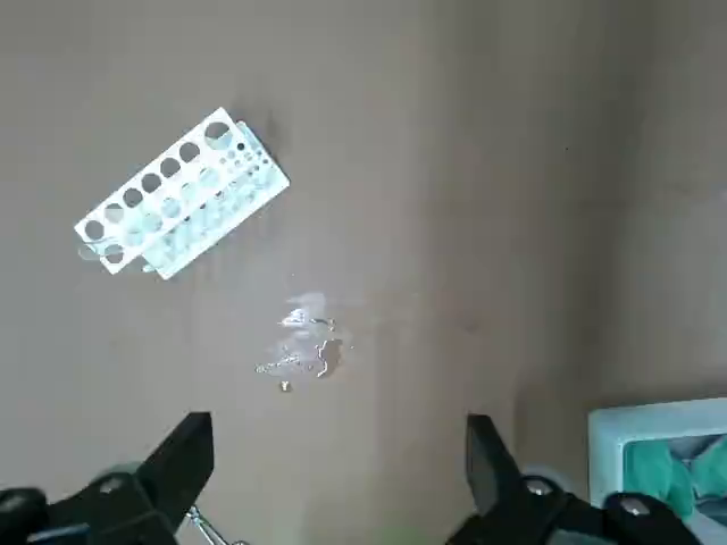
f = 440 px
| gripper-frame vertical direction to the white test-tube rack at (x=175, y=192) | up |
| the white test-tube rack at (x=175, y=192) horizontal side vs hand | left |
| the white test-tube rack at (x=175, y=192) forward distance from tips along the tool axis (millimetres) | 348 |
